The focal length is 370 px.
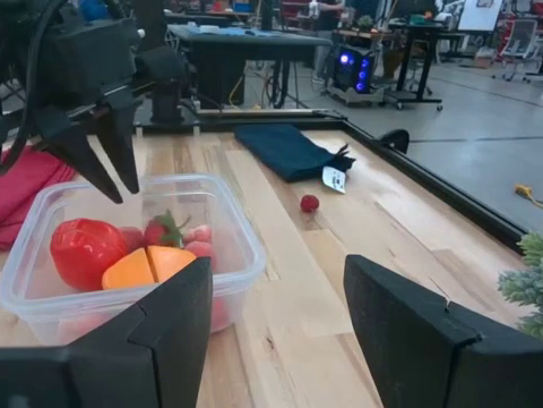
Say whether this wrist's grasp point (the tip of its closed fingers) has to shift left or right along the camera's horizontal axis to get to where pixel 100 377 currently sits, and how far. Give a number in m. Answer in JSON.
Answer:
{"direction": "left", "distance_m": 0.021}

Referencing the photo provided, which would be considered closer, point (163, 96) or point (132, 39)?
point (132, 39)

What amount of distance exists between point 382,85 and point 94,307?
15.289ft

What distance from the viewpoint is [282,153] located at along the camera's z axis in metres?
0.594

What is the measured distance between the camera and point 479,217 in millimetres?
470

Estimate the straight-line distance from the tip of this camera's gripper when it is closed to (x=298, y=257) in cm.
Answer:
27.3

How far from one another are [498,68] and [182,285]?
6136 mm

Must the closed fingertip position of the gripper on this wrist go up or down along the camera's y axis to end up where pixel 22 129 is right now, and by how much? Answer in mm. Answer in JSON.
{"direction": "up", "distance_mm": 67}

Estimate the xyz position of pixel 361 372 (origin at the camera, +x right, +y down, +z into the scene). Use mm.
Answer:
(63, 119, 264)

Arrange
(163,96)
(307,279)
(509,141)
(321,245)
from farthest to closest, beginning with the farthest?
(509,141)
(163,96)
(321,245)
(307,279)

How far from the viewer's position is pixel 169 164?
1.847ft

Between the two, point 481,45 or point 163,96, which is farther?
point 481,45

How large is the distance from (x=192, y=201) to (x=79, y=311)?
185 mm

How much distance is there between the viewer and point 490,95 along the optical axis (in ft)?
17.392

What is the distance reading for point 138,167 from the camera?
1.790 ft

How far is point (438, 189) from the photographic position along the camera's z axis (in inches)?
21.14

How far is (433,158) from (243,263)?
10.235ft

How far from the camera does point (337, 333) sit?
0.293 m

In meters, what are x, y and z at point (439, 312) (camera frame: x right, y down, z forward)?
(0.032, 0.021, 0.072)

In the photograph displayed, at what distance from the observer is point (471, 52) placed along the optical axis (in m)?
5.144

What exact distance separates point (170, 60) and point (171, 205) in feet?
0.454

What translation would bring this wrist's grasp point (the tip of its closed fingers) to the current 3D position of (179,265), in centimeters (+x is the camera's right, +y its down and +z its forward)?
(-7.7, 3.0, 17.9)

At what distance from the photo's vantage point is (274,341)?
28.0 cm

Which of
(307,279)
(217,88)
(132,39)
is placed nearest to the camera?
(132,39)

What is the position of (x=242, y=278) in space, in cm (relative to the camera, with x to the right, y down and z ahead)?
(-1.9, 4.8, 23.6)

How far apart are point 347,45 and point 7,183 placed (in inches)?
164.21
